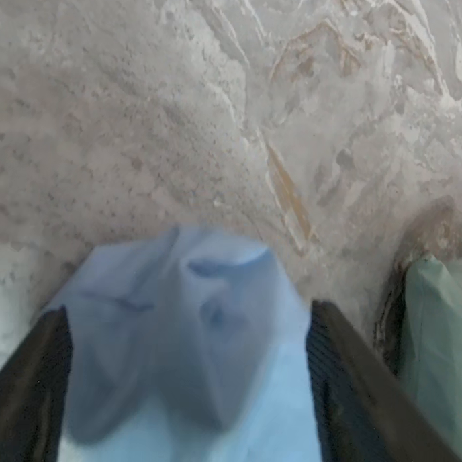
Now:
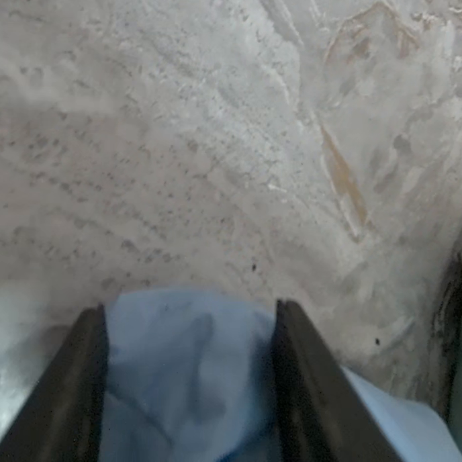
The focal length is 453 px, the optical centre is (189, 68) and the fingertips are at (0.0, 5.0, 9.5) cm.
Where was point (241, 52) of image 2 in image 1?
[187, 70]
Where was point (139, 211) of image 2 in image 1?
[80, 232]
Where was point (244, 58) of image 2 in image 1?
[189, 76]
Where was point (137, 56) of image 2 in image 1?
[81, 74]
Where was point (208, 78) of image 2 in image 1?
[153, 97]
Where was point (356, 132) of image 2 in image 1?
[301, 148]
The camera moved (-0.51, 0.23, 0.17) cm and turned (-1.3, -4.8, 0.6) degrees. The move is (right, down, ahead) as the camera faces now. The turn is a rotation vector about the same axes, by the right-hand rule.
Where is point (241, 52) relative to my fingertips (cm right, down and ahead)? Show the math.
Match in image 1: (187, 70)
Lens distortion: small
With the camera's turn undone = (187, 70) rotated by (1.3, 4.8, -0.6) degrees = (225, 60)
Parallax in x = 225 - 241 = -16 px
Pixels from centre = 225 - 189 = 36 px
Depth = (focal length * move right - pixels from centre * move ahead) / parallax = (453 * (-0.51) - 36 * 0.17) / (-16) = (-231.03 - 6.12) / (-16) = -237.15 / (-16) = 14.8 cm
Right of the camera = (x - centre x) * depth / focal length = (241 - 189) * 14.8 / 453 = 1.7 cm
Down from the camera = (y - centre y) * depth / focal length = (52 - 68) * 14.8 / 453 = -0.5 cm
Offset = (right, down, depth) - fingertips = (1.7, -0.5, 14.8) - (0.0, 5.0, 9.5) = (1.7, -5.5, 5.3) cm
Would closing now pinch that exact spot? no
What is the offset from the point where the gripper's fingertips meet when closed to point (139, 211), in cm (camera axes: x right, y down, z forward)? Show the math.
Match in image 1: (80, 232)
Lens distortion: small
With the camera's turn undone = (80, 232) rotated by (1.3, 4.8, -0.6) degrees = (122, 219)
Parallax in x = 122 - 139 = -17 px
Pixels from centre = 122 - 189 = -67 px
Depth = (focal length * move right - pixels from centre * move ahead) / parallax = (453 * (-0.51) - (-67) * 0.17) / (-17) = (-231.03 - (-11.39)) / (-17) = -219.64 / (-17) = 12.9 cm
Right of the camera ≈ -1.4 cm
Down from the camera ≈ 3.8 cm
Offset = (right, down, depth) - fingertips = (-1.4, 3.8, 12.9) - (0.0, 5.0, 9.5) = (-1.4, -1.2, 3.4) cm
Would closing now pinch that exact spot? no
